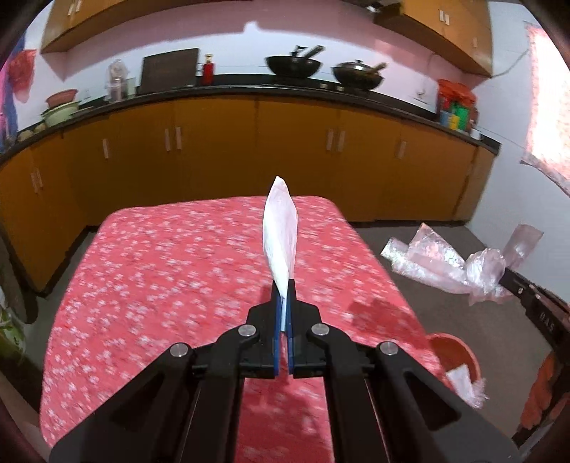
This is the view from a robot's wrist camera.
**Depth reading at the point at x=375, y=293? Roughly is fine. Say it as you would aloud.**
thirty centimetres

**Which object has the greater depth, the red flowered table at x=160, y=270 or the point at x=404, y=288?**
the point at x=404, y=288

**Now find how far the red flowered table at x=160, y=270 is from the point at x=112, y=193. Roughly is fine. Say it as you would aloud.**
one hundred two centimetres

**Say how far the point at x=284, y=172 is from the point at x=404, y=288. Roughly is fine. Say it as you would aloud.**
eighty-four centimetres

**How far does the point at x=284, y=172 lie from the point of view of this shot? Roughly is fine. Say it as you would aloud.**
one hundred six centimetres

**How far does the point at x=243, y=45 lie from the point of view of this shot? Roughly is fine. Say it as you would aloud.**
one hundred four centimetres

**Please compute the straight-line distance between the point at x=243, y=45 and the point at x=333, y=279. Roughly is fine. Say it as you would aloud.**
one hundred fifty-two centimetres

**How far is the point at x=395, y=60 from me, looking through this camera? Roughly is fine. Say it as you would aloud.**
one hundred sixteen centimetres

